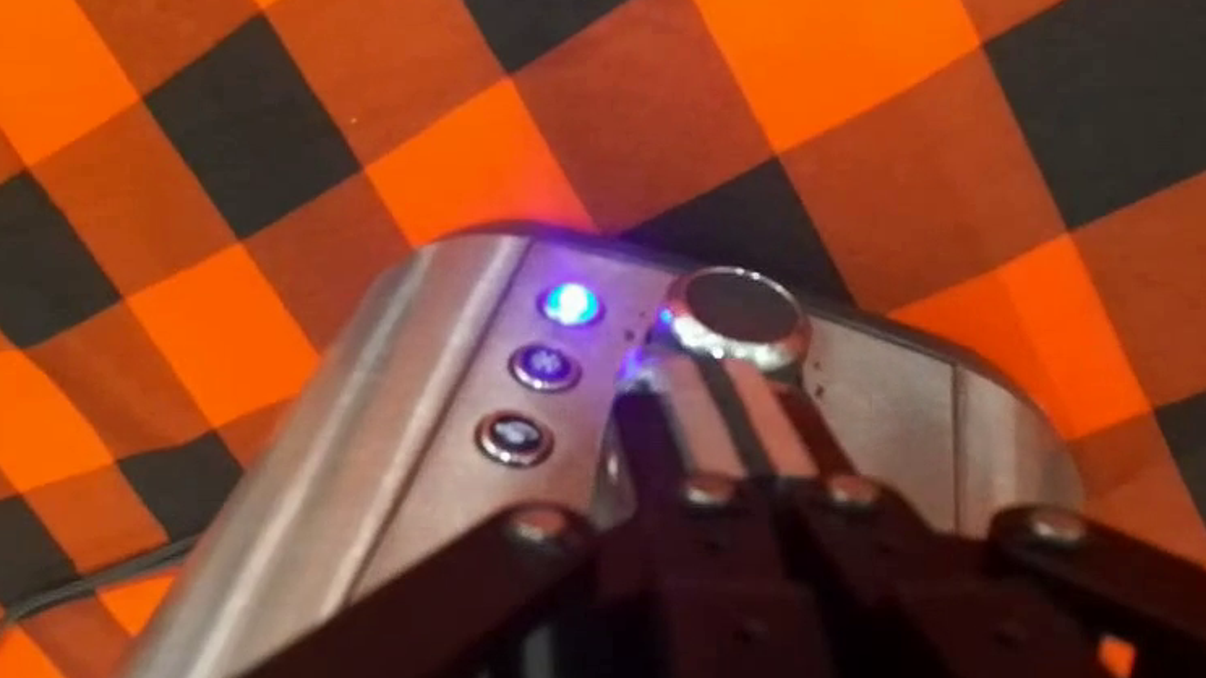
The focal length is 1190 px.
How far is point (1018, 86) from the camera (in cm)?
21.2
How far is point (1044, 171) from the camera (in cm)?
21.7
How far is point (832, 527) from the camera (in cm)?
12.4
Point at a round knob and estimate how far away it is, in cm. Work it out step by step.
Pixel: (731, 317)
Opposite edges: (665, 298), (810, 334)
Size in the image = sqrt((810 - 665)^2 + (334 - 298)^2) = 149 px
Real size: about 2.5 cm
Distance from the camera = focal length * real size / size in the image = 1190 * 2.5 / 149 = 20.0 cm
